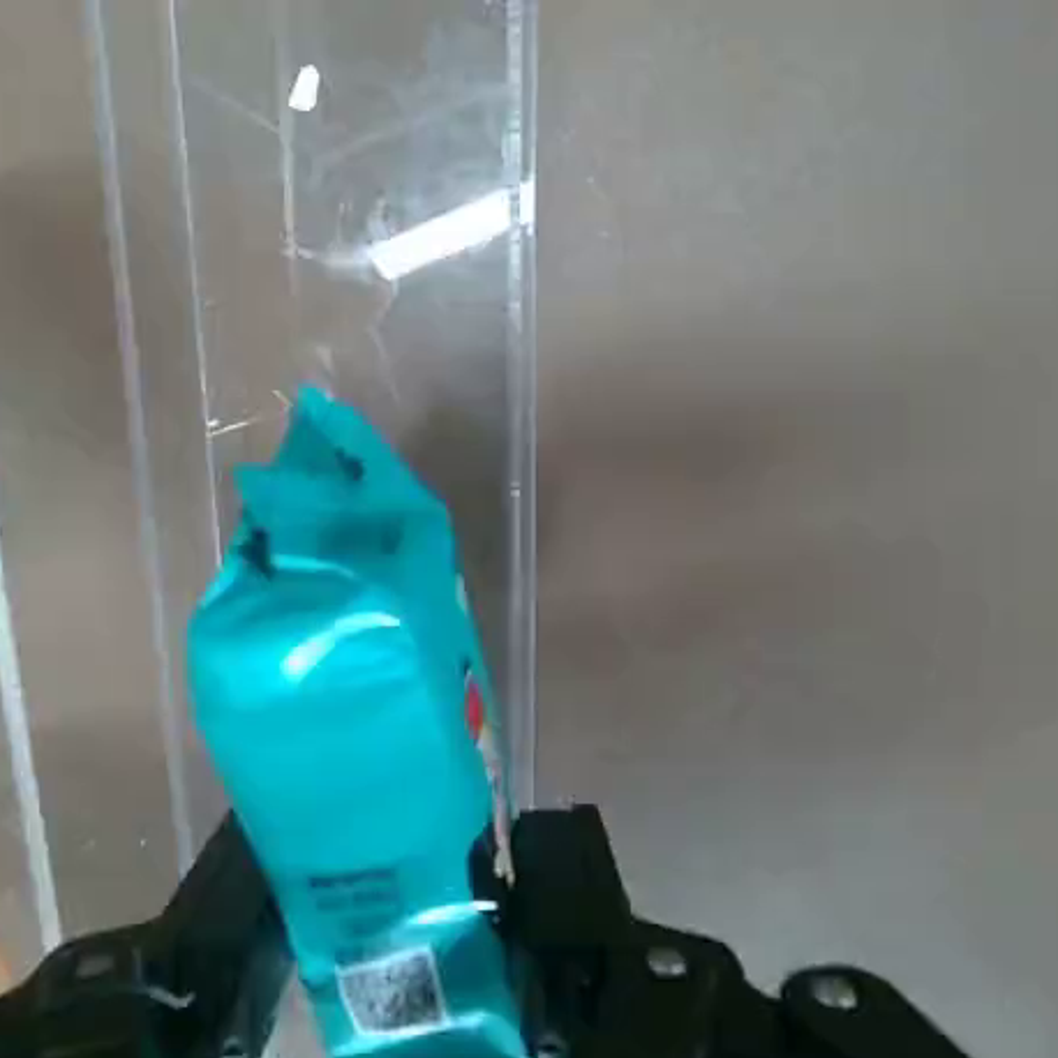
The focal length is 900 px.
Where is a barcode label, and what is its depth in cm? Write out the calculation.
Pixel: (389, 994)
Opposite edges: (346, 1006), (438, 983)
Size in the image = √((438 − 346)² + (1006 − 983)²) = 95 px
Actual size ≈ 1.2 cm
Depth = focal length × actual size / size in the image = 900 × 1.2 / 95 = 11.4 cm
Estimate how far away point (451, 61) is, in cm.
17.4
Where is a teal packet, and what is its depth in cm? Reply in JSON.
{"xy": [343, 703], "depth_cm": 9.9}
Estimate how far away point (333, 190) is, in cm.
18.3
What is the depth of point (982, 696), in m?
0.190
